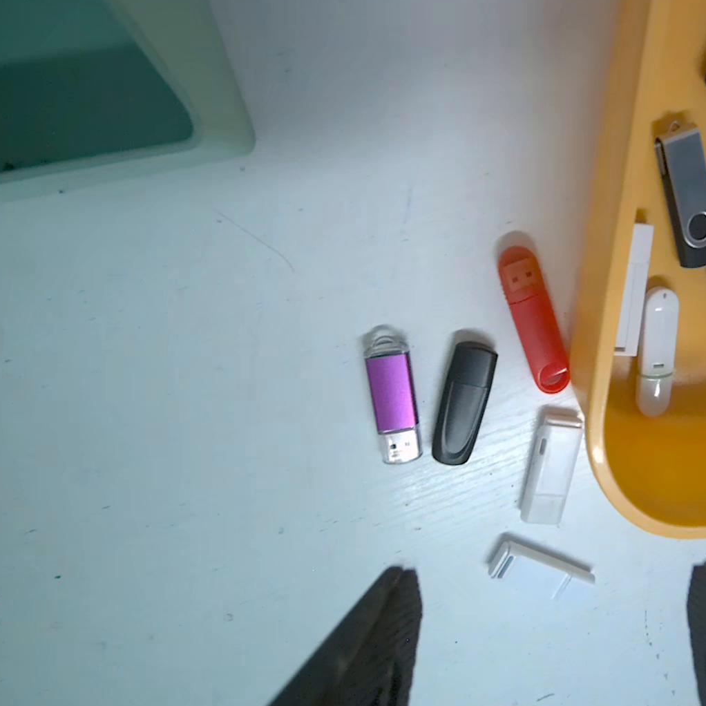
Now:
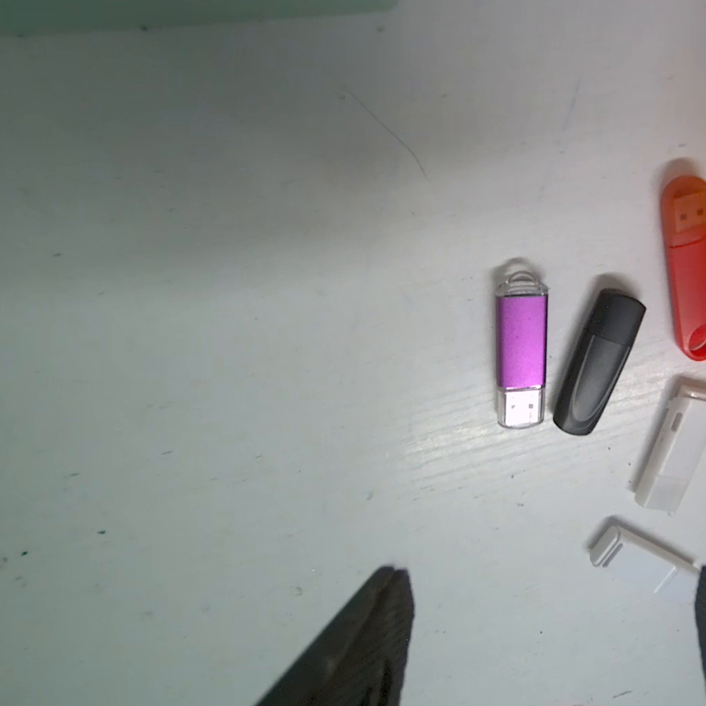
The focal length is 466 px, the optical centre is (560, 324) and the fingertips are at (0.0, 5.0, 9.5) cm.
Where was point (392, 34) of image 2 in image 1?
[253, 171]
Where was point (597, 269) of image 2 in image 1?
[453, 326]
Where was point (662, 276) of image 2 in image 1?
[512, 326]
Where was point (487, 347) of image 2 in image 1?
[365, 399]
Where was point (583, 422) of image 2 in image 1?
[456, 454]
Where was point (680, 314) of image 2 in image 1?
[530, 357]
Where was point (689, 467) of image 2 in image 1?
[563, 484]
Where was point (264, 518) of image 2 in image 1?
[193, 555]
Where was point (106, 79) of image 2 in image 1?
[37, 230]
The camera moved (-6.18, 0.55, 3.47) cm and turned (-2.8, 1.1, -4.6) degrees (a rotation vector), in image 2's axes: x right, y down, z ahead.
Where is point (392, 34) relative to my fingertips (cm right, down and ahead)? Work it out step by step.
Same point in image 1: (253, 171)
Lens distortion: small
Corrected for the turn = (253, 171) rotated by (2.8, -1.1, 4.6) degrees = (249, 118)
Disparity in x = 249 - 392 = -143 px
Pixels from centre = 249 - 560 = -311 px
Depth = (focal length * move right - pixels from centre * move ahead) / disparity = (466 * (-6.18) - (-311) * 3.47) / (-143) = (-2879.88 - (-1079.17)) / (-143) = -1800.71 / (-143) = 12.6 cm
Right of the camera: about -4.6 cm
Down from the camera: about -7.4 cm
Offset = (right, down, depth) - fingertips = (-4.6, -7.4, 12.6) - (0.0, 5.0, 9.5) = (-4.6, -12.4, 3.1) cm
Between the fingers? no
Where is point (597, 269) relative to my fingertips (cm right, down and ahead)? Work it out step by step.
Same point in image 1: (453, 326)
Lens distortion: small
Corrected for the turn = (453, 326) rotated by (2.8, -1.1, 4.6) degrees = (444, 294)
Disparity in x = 444 - 597 = -153 px
Pixels from centre = 444 - 560 = -116 px
Depth = (focal length * move right - pixels from centre * move ahead) / disparity = (466 * (-6.18) - (-116) * 3.47) / (-153) = (-2879.88 - (-402.52)) / (-153) = -2477.36 / (-153) = 16.2 cm
Right of the camera = (x - centre x) * depth / focal length = (597 - 560) * 16.2 / 466 = 1.3 cm
Down from the camera = (y - centre y) * depth / focal length = (269 - 324) * 16.2 / 466 = -1.9 cm
Offset = (right, down, depth) - fingertips = (1.3, -1.9, 16.2) - (0.0, 5.0, 9.5) = (1.3, -6.9, 6.7) cm
Between the fingers? no
